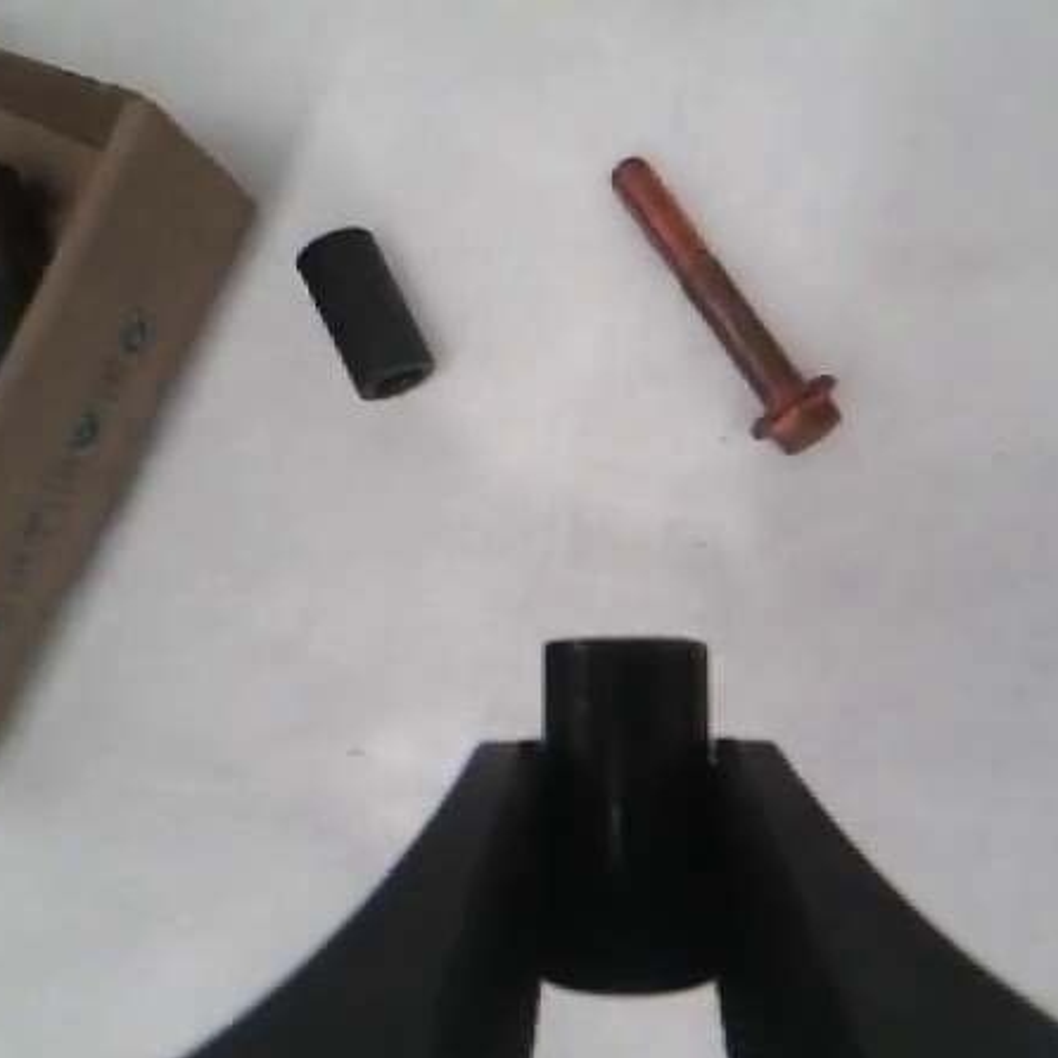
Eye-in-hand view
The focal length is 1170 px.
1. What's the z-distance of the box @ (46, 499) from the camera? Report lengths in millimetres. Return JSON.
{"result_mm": 249}
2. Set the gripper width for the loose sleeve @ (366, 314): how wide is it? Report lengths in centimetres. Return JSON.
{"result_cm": 1.9}
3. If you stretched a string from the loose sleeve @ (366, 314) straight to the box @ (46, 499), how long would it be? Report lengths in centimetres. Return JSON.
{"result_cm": 7.8}
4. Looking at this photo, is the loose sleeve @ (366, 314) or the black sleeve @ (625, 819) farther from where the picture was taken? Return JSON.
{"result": "loose sleeve"}
